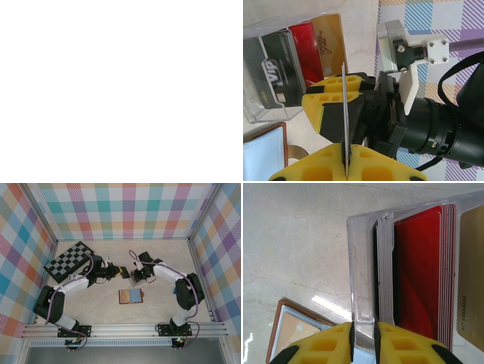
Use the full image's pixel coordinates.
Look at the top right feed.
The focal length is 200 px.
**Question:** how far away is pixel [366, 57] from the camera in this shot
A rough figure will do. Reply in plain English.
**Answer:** Seen from the camera, pixel [366, 57] lies at a depth of 58 centimeters.

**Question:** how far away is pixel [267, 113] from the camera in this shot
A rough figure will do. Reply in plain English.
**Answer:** Seen from the camera, pixel [267, 113] lies at a depth of 25 centimeters.

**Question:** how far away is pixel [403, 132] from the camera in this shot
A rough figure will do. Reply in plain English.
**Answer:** Seen from the camera, pixel [403, 132] lies at a depth of 16 centimeters.

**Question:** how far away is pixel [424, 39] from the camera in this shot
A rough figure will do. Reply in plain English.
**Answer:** Seen from the camera, pixel [424, 39] lies at a depth of 16 centimeters.

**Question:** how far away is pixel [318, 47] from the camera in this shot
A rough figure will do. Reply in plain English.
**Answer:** Seen from the camera, pixel [318, 47] lies at a depth of 26 centimeters.

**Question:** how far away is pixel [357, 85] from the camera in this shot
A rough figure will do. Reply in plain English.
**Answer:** Seen from the camera, pixel [357, 85] lies at a depth of 21 centimeters.

